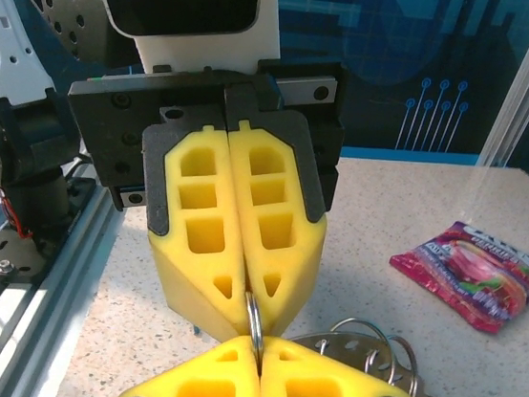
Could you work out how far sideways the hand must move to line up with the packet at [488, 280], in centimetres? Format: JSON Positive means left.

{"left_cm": -24.2}

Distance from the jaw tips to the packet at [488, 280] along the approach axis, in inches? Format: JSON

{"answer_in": 10.0}

